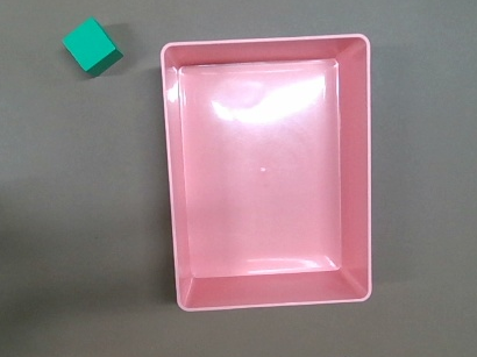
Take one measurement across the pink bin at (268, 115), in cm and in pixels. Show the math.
Real span ~ 32.5 cm
Edges: (264, 40), (277, 304)
Span in the image = sqrt((277 - 264)**2 + (304 - 40)**2) = 264 px
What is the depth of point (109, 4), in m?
0.60
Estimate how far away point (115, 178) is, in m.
0.63
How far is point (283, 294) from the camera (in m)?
0.59
